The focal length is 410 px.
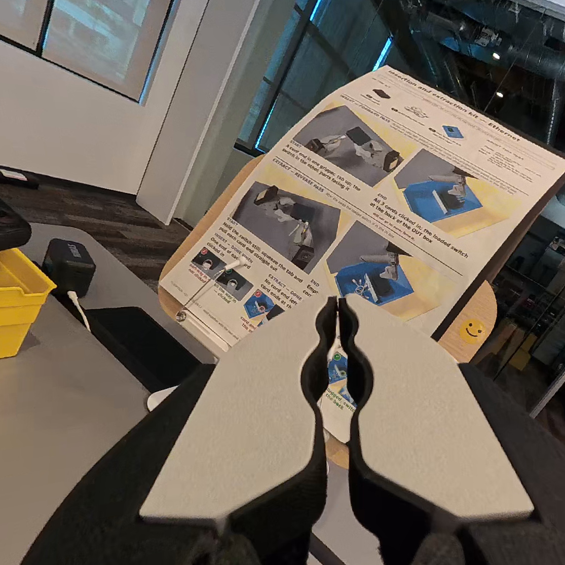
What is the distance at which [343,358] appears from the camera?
0.40m

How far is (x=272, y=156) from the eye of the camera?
50.7 centimetres

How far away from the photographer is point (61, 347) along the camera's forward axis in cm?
55.7

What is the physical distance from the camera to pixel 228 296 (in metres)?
0.47

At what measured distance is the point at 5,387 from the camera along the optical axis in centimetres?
46.4

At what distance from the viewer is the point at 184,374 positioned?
2.009 feet

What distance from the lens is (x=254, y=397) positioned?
0.285ft

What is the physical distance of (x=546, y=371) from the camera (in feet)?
12.19

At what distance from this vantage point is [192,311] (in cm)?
47.0
